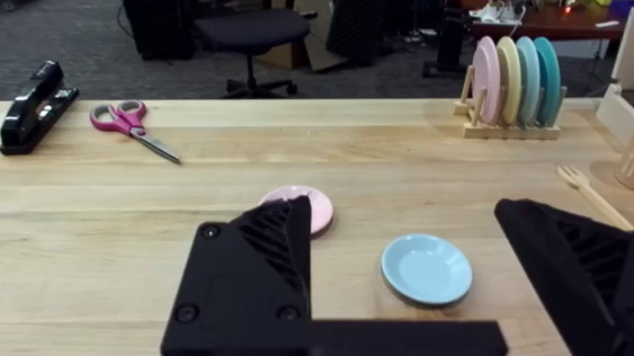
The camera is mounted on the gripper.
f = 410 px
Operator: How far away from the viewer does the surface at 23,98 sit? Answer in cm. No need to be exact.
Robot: Roughly 55 cm.
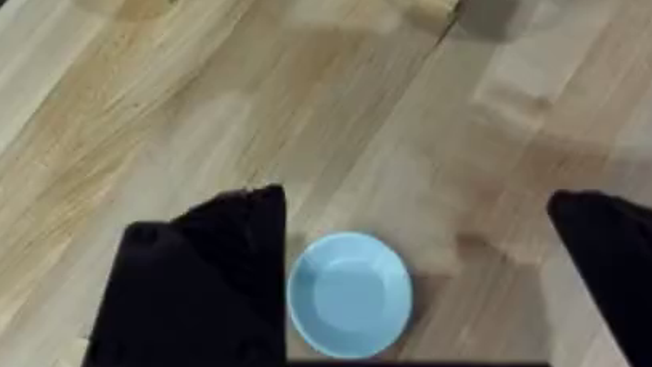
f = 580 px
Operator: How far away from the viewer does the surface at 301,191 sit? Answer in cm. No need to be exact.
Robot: Roughly 40 cm.
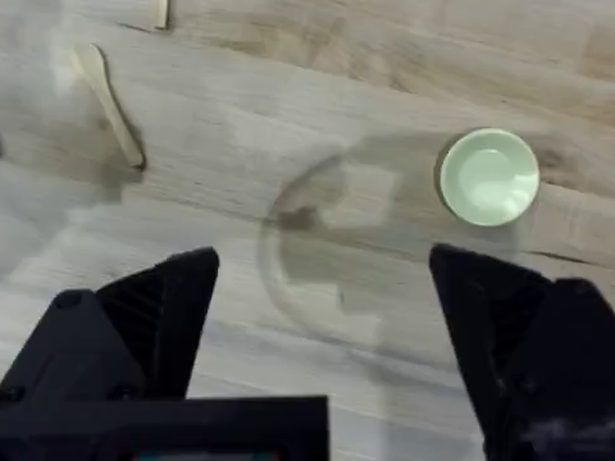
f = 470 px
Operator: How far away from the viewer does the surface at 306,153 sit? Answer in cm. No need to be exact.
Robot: Roughly 40 cm.
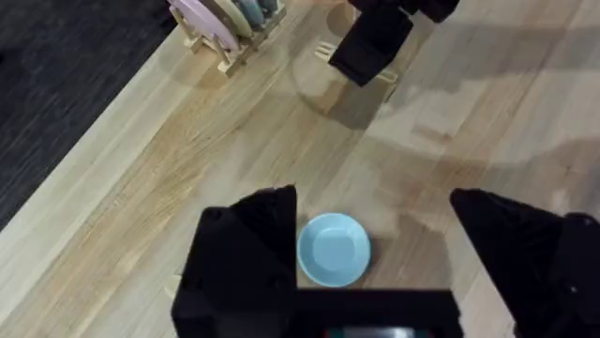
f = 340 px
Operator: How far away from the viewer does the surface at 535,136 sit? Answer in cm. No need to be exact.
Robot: Roughly 39 cm.
